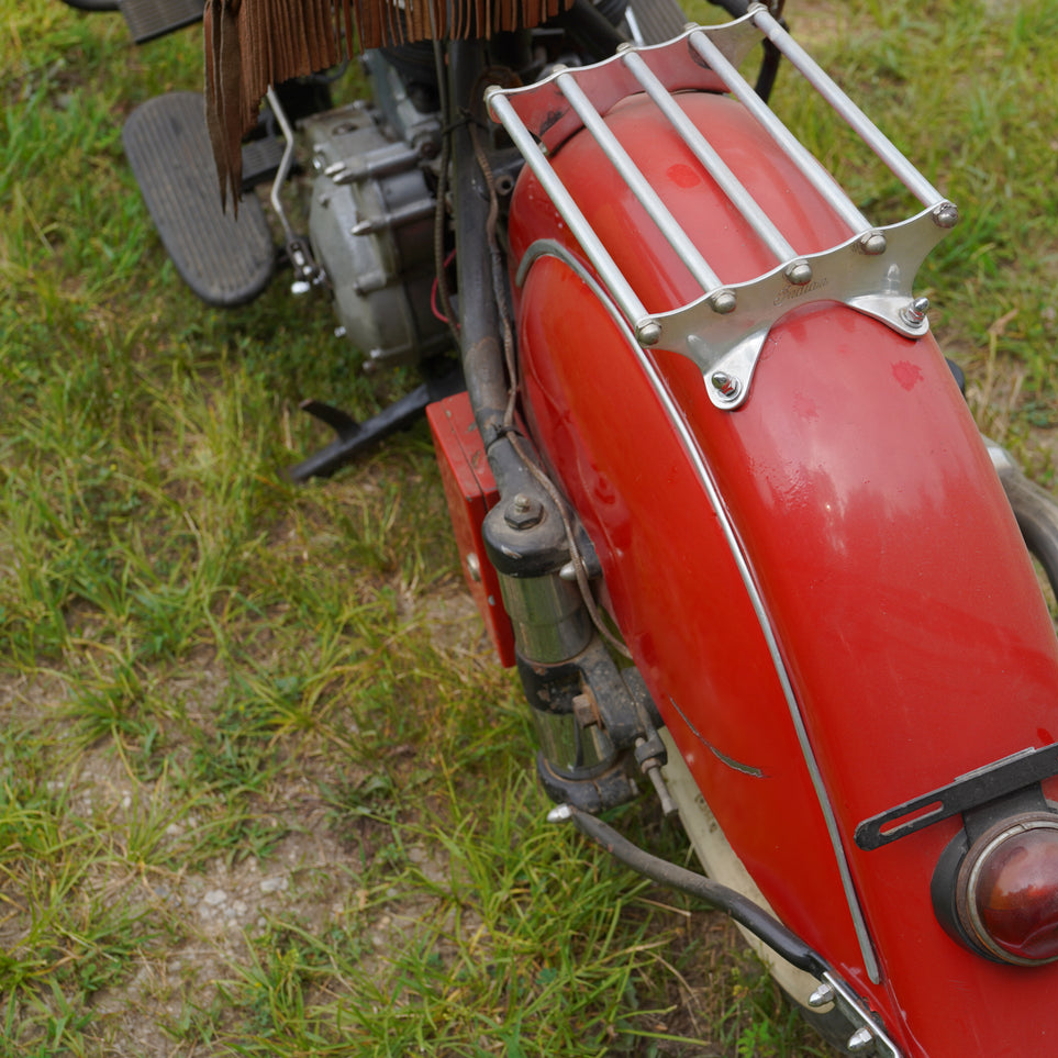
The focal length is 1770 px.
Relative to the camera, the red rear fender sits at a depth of 107.1cm.
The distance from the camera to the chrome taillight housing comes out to 104.0cm.
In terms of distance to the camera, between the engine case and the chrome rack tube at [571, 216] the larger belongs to the engine case.
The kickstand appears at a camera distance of 175.5cm.
